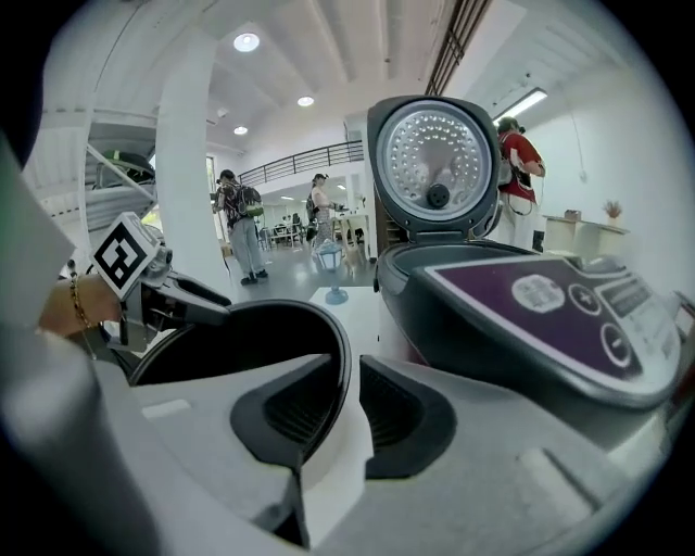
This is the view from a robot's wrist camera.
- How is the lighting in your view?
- The room is brightly lit, with round ceiling lights overhead and dark corners around the fisheye image.
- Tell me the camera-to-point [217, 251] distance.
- 0.823 m.
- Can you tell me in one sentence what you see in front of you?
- I see a rice cooker with its lid open beside a dark inner pot on a white surface, with gripper jaws in the foreground and several people standing in a large white room behind.
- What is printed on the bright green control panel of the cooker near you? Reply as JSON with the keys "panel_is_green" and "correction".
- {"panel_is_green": false, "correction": "The control panel is purple and silver-grey, not bright green; it has round plus and minus buttons."}
